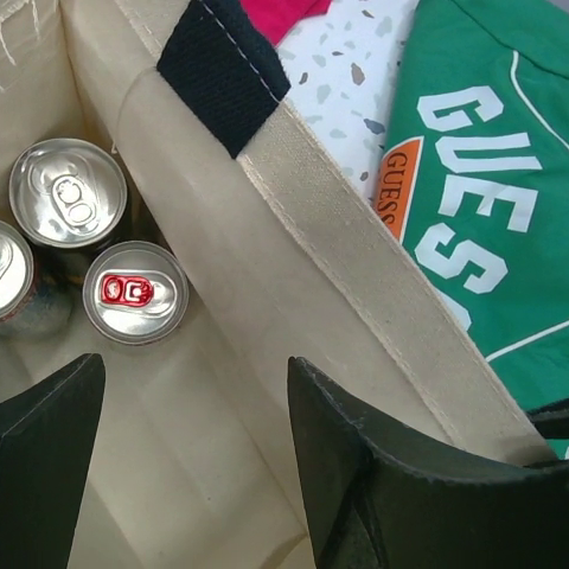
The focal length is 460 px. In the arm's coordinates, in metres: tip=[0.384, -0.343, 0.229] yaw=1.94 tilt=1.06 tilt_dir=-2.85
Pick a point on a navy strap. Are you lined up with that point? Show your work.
Navy strap: at (224, 65)
Where the gripper would land if it went straight down: (168, 377)
Offset right in the picture ≈ 0.004 m
Offset up in the picture ≈ 0.082 m
Picture right, in the arm's axes = (cos(yaw), sin(yaw)) = (cos(1.94), sin(1.94)) = (-0.361, 0.933)
Picture up, in the arm's axes = (-sin(yaw), cos(yaw)) = (-0.933, -0.361)
Move = offset right × picture right + offset up × picture up = 0.004 × (-0.361, 0.933) + 0.082 × (-0.933, -0.361) = (-0.078, -0.026) m
New position = tip + move = (0.384, -0.343) + (-0.078, -0.026) = (0.306, -0.369) m
Distance to move = √((-0.078)² + (-0.026)²) = 0.082 m
Lined up (within 0.02 m)? 0.082 ≥ 0.02, so no
